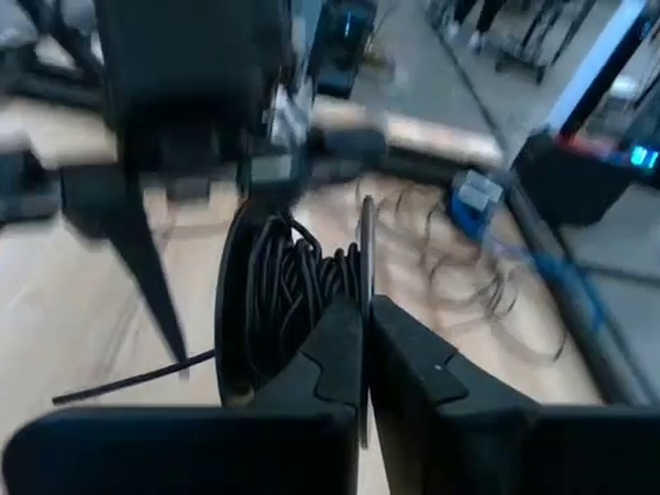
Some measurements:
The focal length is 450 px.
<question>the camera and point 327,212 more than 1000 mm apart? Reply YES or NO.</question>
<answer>NO</answer>
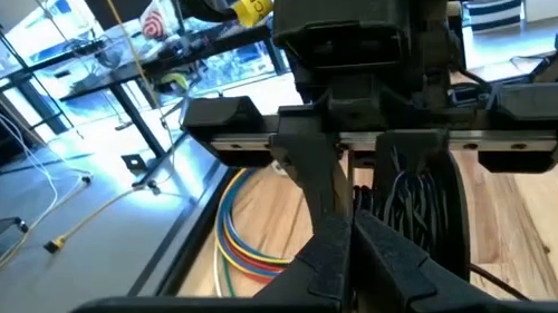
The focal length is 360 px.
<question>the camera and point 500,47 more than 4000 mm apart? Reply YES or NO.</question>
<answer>NO</answer>
